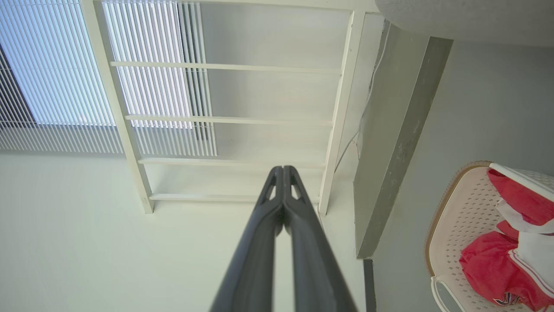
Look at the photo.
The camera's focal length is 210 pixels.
The distance from the camera to the surface at column 236, row 87 is 1010 mm.
The photo places the surface at column 101, row 186 at a depth of 1125 mm.
Of the surface at column 191, row 254 and the surface at column 461, row 233, the more distant from the viewpoint is the surface at column 191, row 254.
The camera depth at the surface at column 65, row 264 is 983 mm.
